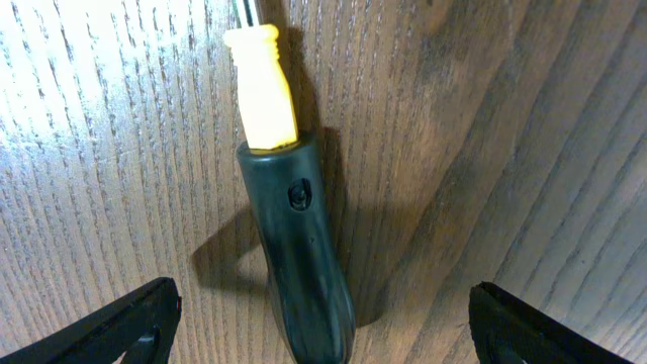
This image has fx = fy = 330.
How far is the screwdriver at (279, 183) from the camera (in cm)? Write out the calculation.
Physical span ≈ 1.7 cm
Edge pixels: (247, 191), (320, 174)
Apparent span = √((320 - 247)² + (191 - 174)²) = 75 px
Depth = focal length · physical span / apparent span = 330 · 1.7 / 75 = 7.5 cm
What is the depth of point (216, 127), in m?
0.083
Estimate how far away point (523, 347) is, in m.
0.071
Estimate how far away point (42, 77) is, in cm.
7.5
